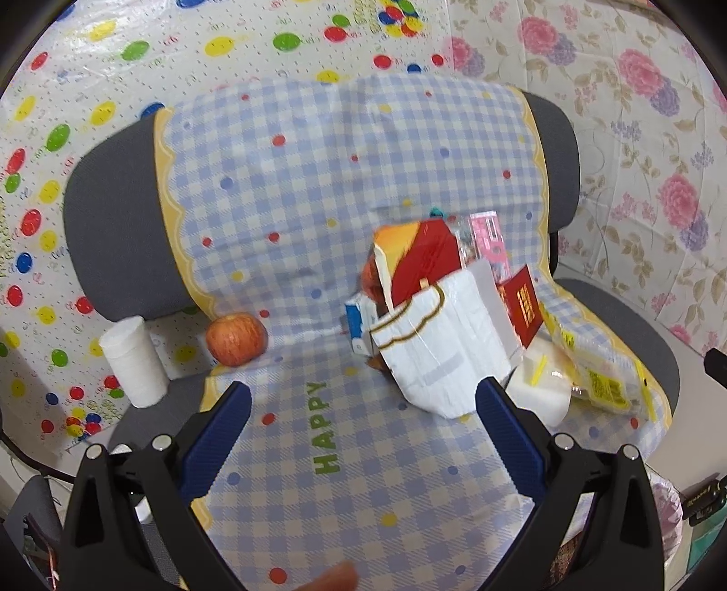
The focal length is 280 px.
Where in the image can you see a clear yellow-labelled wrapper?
(599, 377)

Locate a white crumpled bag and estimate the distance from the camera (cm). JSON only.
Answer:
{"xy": [440, 345], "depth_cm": 23.3}

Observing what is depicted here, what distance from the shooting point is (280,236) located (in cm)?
31.2

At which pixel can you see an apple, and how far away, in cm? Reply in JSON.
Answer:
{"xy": [236, 339], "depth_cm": 32.3}

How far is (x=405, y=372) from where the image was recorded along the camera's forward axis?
24.4 centimetres

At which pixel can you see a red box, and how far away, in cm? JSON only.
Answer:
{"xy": [522, 304], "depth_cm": 27.7}

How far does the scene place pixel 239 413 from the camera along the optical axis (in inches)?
3.77

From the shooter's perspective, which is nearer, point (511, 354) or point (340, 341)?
point (511, 354)

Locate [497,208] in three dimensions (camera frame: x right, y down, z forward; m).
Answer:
(0.209, -0.152, 0.381)

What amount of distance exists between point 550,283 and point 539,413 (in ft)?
1.029

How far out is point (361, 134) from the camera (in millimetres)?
302

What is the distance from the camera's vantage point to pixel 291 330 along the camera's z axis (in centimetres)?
39.6

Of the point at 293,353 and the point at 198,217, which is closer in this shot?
the point at 198,217

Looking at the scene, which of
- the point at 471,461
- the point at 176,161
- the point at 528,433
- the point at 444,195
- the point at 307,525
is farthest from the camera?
the point at 444,195

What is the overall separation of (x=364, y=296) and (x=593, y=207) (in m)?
0.572

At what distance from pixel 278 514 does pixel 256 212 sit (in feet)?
1.018

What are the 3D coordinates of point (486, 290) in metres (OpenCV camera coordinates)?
(0.116, -0.015, 0.243)

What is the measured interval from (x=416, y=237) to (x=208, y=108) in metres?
0.297

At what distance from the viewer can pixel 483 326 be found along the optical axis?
0.237m

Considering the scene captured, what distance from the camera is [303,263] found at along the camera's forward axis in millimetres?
340

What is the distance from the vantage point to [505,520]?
0.150m

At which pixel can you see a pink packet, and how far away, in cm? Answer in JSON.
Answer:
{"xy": [489, 237], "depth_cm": 30.1}

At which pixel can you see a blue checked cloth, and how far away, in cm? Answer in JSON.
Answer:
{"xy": [363, 454], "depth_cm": 22.4}
